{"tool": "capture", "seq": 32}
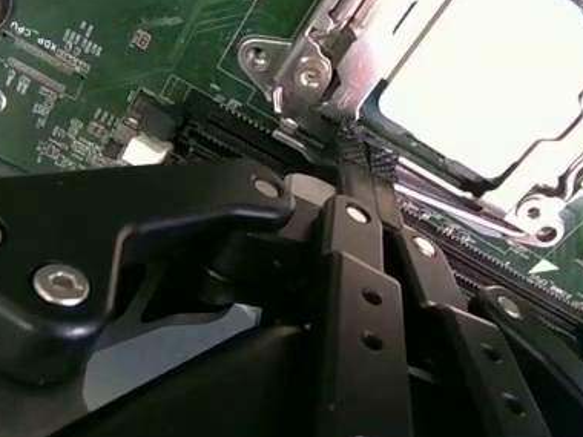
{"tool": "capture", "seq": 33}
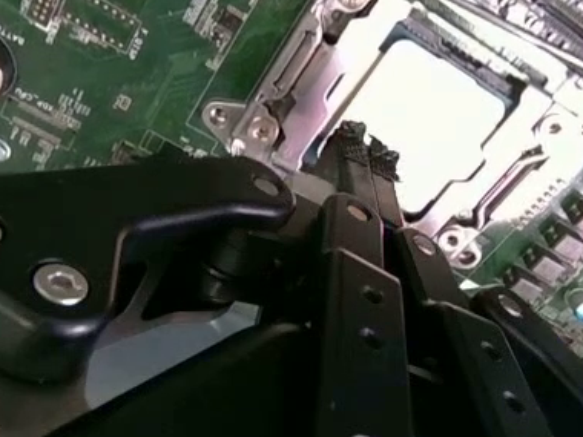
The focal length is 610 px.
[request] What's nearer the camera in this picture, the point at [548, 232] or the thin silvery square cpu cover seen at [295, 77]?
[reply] thin silvery square cpu cover seen at [295, 77]
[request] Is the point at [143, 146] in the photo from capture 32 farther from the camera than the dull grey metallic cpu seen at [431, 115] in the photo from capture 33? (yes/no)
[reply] no
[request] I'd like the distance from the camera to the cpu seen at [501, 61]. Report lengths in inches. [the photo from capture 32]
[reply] 5.3
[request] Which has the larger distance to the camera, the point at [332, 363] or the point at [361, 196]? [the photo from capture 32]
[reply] point at [361, 196]
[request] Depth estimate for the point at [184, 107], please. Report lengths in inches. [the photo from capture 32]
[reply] 5.7
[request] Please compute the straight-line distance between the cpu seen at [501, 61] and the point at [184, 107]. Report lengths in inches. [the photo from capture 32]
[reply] 2.9
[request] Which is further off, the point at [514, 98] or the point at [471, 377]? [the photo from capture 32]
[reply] point at [514, 98]
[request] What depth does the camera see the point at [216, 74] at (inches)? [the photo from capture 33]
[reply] 6.8
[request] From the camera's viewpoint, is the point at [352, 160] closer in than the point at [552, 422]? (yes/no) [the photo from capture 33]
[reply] no
